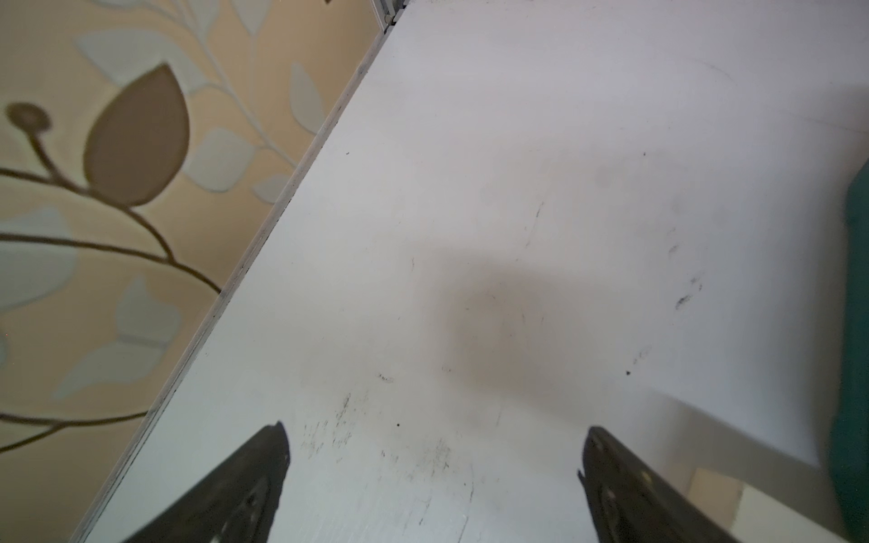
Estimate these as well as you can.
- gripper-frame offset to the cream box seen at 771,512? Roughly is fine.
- You'd move 5 inches right, 1 inch down and 0 inches back.
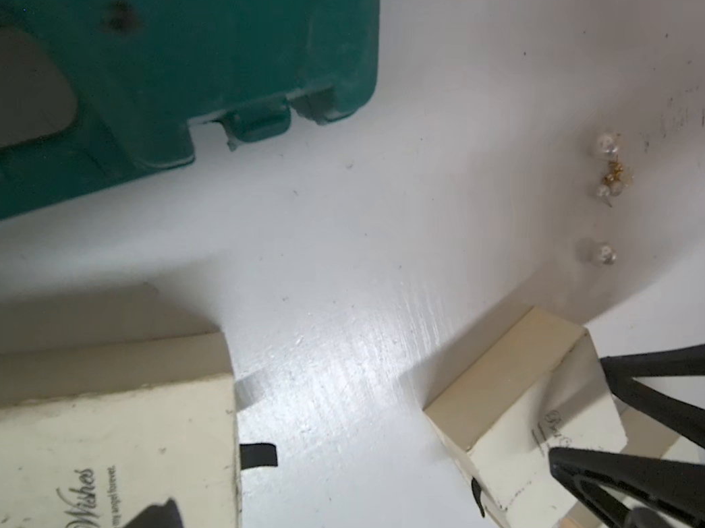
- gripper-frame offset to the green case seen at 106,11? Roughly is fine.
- You'd move 2 inches left, 4 inches up and 2 inches forward.
